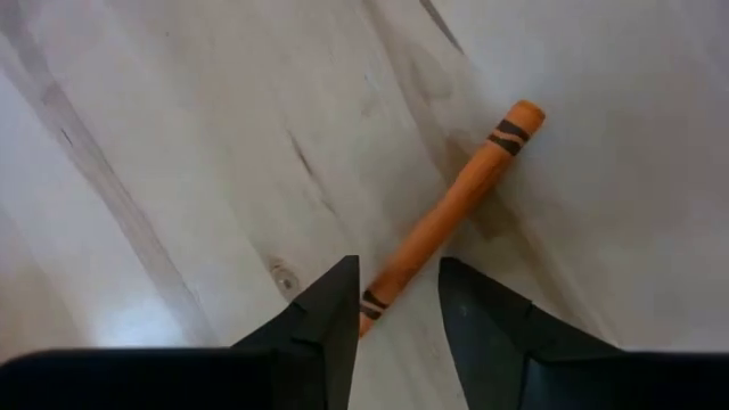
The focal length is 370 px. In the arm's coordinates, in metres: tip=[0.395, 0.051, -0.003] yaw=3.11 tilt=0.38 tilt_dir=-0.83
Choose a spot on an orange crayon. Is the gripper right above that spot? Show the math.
Orange crayon: pixel (449, 213)
Spot straight below the gripper: (401, 272)
Gap right in the picture ~ 0.013 m
Gap up in the picture ~ 0.018 m
Picture right, in the arm's axes = (cos(yaw), sin(yaw)) = (cos(3.11), sin(3.11)) = (-1.000, 0.032)
Picture up, in the arm's axes = (-sin(yaw), cos(yaw)) = (-0.032, -1.000)
Move = gap right * picture right + gap up * picture up = 0.013 * (-1.000, 0.032) + 0.018 * (-0.032, -1.000) = (-0.014, -0.018) m
Target = tip + move = (0.395, 0.051) + (-0.014, -0.018) = (0.381, 0.033) m
Length of the move = sqrt((-0.014)**2 + (-0.018)**2) = 0.023 m
Lined up (within 0.02 m)? 0.023 >= 0.02, so no
